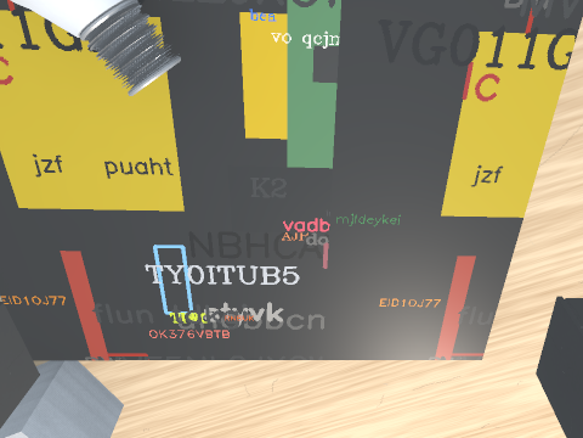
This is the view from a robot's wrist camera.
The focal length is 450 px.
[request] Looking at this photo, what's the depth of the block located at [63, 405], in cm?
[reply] Looks like 15.9 cm.
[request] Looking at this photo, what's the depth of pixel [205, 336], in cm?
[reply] Looks like 14.9 cm.
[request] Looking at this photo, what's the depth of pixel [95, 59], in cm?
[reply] Looks like 10.8 cm.
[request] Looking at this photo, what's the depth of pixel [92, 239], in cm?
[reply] Looks like 13.2 cm.
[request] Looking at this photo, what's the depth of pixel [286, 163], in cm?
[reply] Looks like 11.9 cm.
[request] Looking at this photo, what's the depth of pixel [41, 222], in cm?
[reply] Looks like 13.0 cm.
